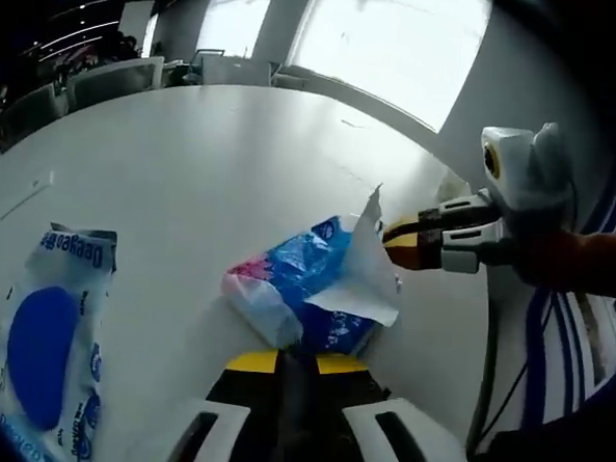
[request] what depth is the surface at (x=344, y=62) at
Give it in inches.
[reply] 70.6 in
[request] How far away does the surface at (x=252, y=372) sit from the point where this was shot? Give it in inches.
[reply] 3.1 in
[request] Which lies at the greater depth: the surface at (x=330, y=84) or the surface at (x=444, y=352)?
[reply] The surface at (x=330, y=84)
